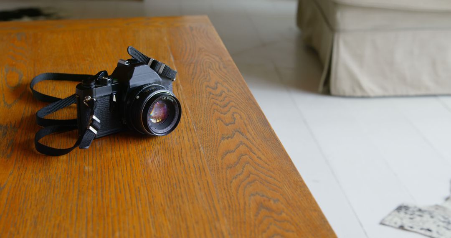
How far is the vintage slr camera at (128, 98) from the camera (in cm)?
64.1
